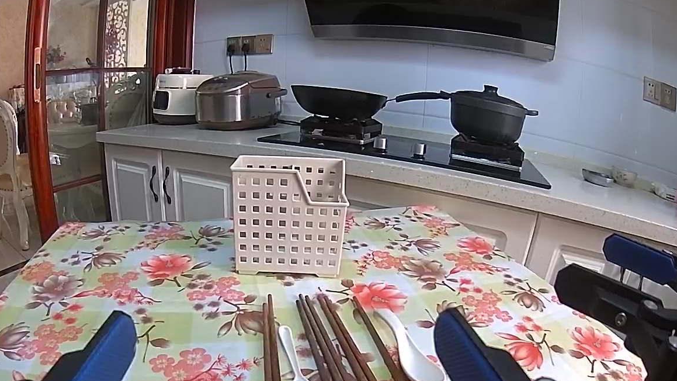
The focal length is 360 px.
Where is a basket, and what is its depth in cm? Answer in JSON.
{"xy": [291, 204], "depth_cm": 44.8}
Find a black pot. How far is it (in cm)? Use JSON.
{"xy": [486, 117], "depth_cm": 82.0}
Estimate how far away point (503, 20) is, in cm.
88.1
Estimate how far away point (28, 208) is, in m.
2.105
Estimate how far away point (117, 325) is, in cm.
9.9
